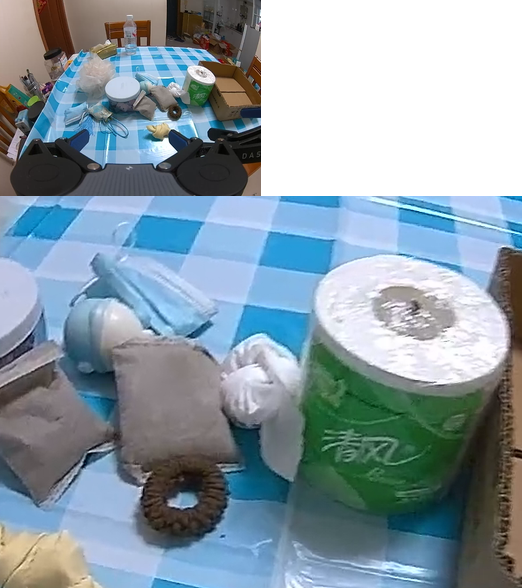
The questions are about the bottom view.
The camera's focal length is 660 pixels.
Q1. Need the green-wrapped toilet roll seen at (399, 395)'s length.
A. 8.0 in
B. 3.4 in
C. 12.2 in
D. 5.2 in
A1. D.

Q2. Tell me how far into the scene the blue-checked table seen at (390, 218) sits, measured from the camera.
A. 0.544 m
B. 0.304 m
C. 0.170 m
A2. A.

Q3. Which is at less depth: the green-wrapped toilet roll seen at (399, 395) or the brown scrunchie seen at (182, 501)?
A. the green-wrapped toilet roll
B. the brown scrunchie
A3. A.

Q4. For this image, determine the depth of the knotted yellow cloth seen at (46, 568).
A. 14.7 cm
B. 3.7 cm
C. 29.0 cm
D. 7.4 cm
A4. C.

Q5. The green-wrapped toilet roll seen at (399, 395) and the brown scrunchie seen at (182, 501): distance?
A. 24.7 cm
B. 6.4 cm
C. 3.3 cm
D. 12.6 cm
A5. D.

